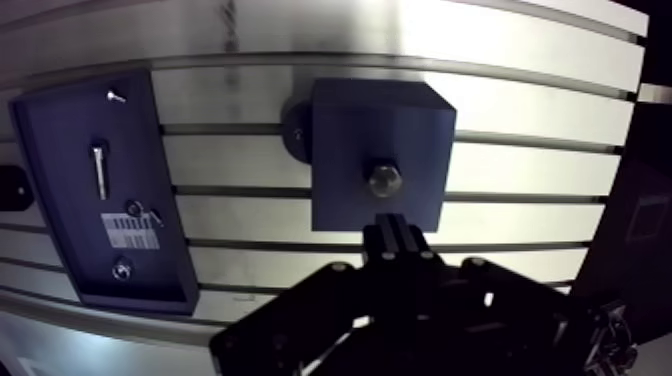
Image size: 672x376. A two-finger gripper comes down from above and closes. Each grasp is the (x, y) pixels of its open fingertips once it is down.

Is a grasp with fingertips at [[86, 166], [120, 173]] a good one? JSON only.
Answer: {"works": true}

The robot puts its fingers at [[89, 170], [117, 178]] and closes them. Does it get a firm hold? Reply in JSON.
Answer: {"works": true}

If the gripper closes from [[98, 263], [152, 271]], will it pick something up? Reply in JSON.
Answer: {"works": true}

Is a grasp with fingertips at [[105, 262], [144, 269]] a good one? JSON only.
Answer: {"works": true}

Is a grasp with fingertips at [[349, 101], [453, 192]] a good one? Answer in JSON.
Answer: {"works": false, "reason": "finger_hits_object"}

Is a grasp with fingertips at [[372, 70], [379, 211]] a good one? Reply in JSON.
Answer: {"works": true}

